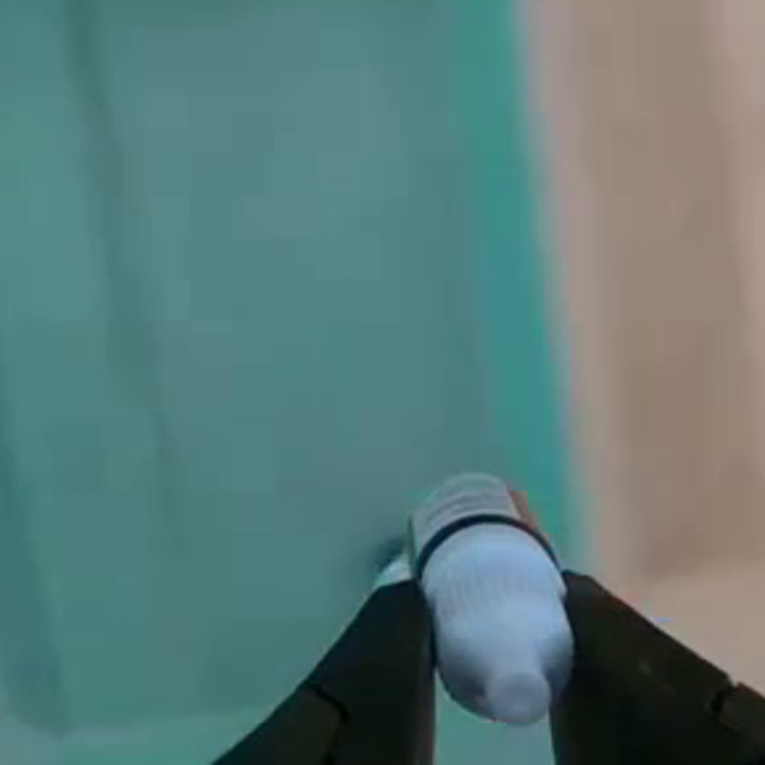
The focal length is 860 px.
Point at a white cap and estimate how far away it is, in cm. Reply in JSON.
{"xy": [491, 581], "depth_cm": 9.2}
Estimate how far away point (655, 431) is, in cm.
26.2
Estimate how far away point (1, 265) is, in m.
0.250
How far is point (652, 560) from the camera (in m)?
0.266
